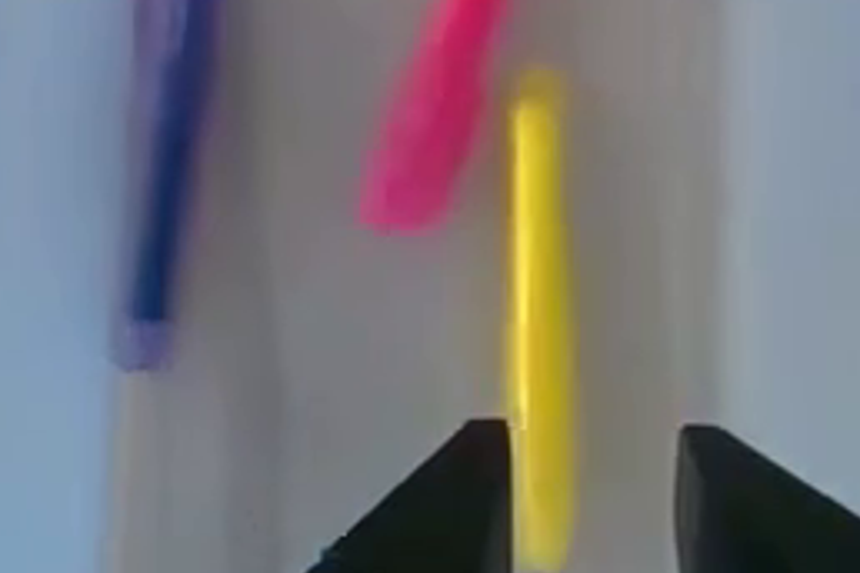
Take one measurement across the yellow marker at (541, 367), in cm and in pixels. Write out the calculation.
Real size ≈ 9.2 cm
Opposite edges: (541, 68), (541, 571)
Size in the image = 571 − 68 = 503 px
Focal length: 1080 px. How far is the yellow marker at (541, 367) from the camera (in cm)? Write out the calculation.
Depth = focal length × real size ÷ size in the image = 1080 × 9.2 ÷ 503 = 19.8 cm
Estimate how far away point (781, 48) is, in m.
0.210
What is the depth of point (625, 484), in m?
0.199
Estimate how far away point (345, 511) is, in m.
0.192
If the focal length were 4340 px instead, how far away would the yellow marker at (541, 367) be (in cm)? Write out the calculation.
Depth = focal length × real size ÷ size in the image = 4340 × 9.2 ÷ 503 = 79.4 cm
